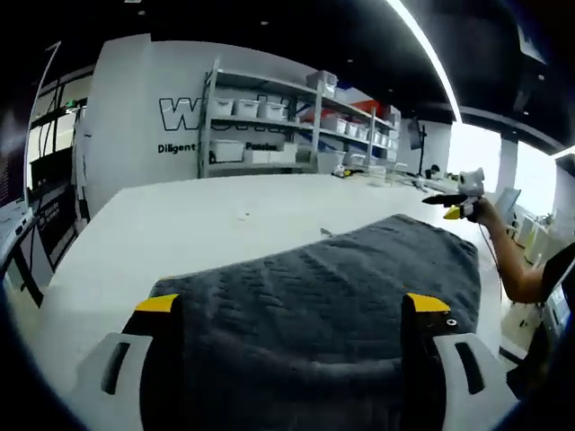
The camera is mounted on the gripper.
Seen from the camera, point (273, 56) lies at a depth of 235.4 cm.
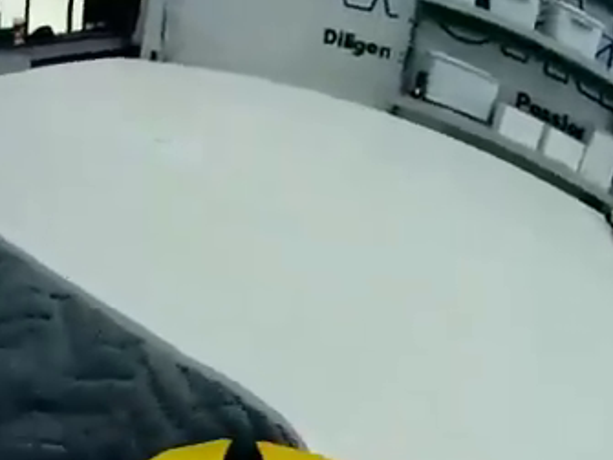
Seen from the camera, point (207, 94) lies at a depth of 62.9 cm.
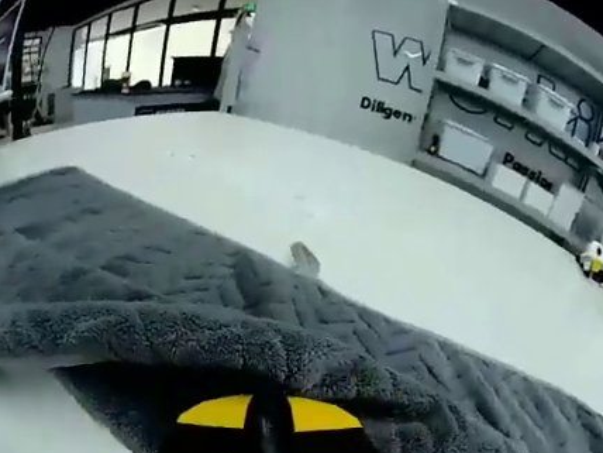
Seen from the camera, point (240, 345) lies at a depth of 11.4 cm.
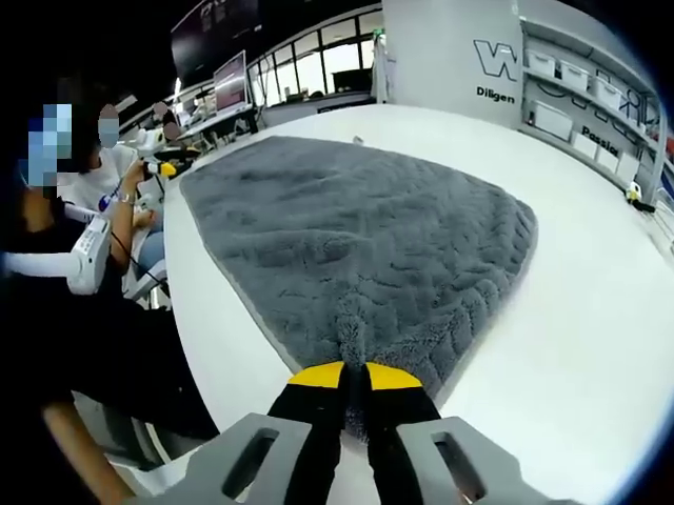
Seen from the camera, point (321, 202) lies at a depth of 24.2 cm.
